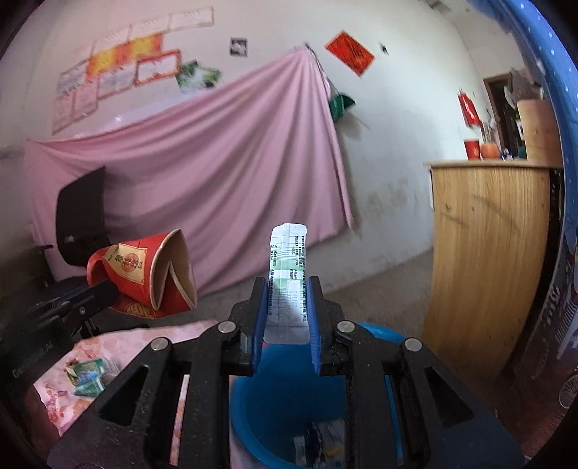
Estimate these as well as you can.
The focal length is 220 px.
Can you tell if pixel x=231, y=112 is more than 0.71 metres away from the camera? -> Yes
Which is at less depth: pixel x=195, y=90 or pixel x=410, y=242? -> pixel x=195, y=90
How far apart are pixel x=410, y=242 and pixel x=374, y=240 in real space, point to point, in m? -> 0.386
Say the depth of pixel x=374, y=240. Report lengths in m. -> 1.372
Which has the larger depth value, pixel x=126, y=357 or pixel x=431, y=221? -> pixel x=431, y=221
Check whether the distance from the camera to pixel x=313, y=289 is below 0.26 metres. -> Yes
